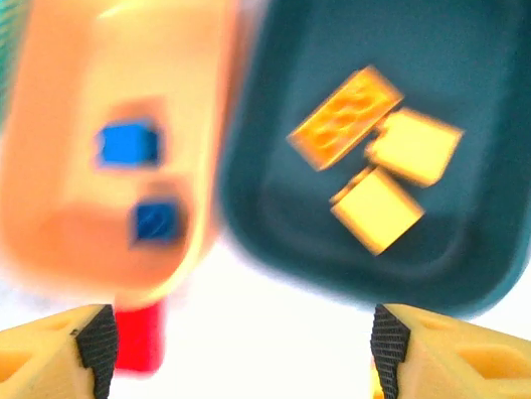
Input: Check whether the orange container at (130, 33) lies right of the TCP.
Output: Nope
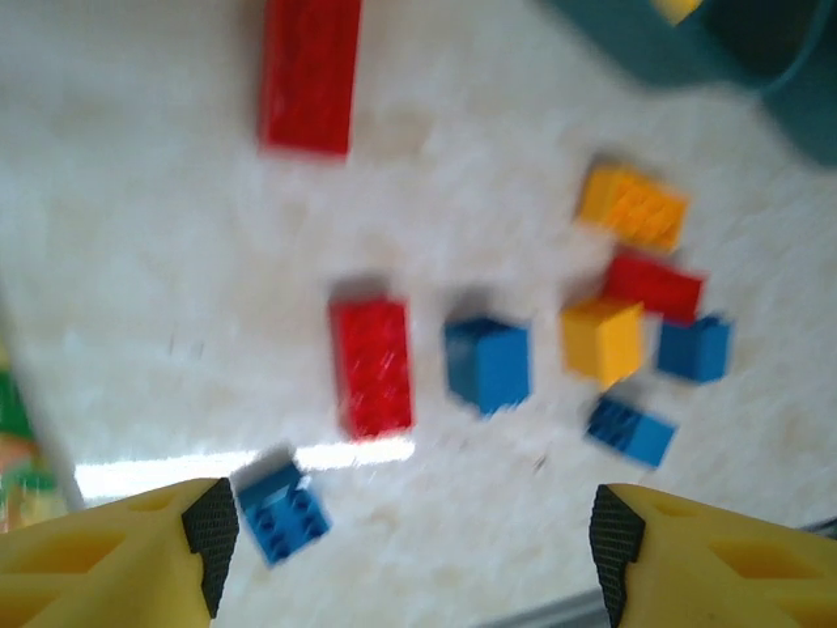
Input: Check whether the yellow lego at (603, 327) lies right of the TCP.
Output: Yep
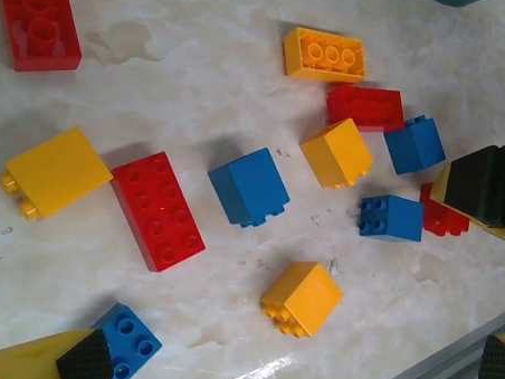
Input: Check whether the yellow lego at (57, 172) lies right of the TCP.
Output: Nope
